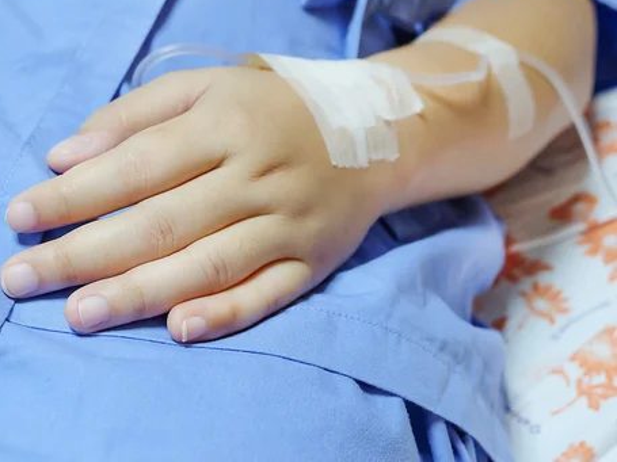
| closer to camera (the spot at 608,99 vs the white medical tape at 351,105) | the white medical tape at 351,105 |
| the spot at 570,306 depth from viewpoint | 20 in |
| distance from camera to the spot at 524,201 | 21 in |
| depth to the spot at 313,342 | 16 in |
